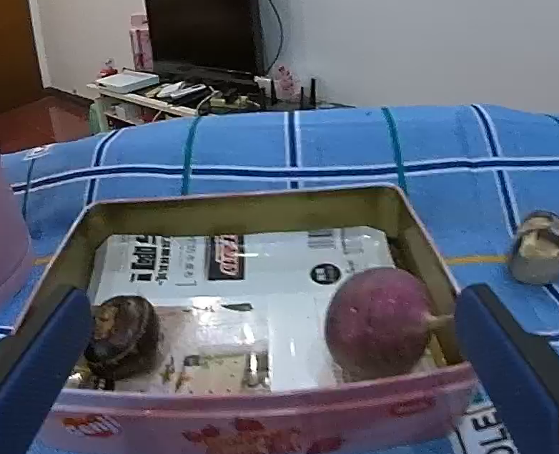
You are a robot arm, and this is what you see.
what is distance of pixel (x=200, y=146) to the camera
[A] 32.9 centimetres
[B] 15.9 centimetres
[A]
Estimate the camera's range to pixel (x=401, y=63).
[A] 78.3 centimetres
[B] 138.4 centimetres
[B]
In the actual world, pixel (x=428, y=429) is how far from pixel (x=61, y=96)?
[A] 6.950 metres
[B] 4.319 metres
[B]
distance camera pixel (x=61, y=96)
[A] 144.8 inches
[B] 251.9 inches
[A]
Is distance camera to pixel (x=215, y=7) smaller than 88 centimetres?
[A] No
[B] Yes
[A]
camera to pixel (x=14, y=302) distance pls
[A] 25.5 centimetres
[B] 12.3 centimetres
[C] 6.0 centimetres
[A]
